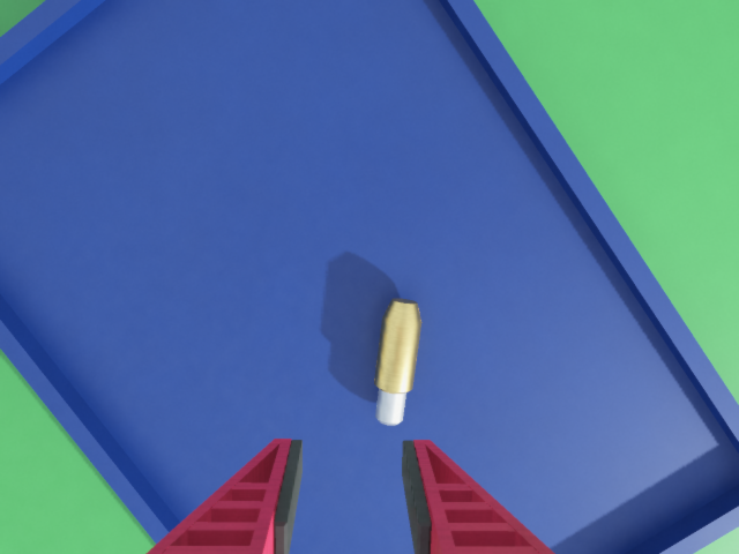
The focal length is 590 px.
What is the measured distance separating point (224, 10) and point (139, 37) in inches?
1.26

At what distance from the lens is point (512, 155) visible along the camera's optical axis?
0.685 feet

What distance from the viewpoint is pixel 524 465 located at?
22.5 cm

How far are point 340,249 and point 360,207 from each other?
1.7cm

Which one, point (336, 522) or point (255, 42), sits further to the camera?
point (336, 522)

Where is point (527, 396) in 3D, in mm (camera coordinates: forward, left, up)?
(221, -59, -45)

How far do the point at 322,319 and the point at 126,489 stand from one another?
0.322 feet

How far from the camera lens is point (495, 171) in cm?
21.0

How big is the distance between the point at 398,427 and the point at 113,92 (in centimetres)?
16.1

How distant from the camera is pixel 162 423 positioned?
0.743 feet

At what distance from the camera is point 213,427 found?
0.742 ft

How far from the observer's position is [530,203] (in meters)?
0.21

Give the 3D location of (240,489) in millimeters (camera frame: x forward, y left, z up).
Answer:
(107, 24, -39)

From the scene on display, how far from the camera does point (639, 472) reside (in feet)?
0.73

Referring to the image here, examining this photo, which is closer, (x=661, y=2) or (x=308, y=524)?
(x=661, y=2)

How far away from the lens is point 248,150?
0.693 feet
